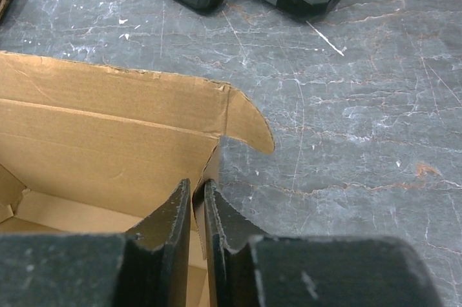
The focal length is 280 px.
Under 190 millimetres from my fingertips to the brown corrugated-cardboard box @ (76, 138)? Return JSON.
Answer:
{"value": true}
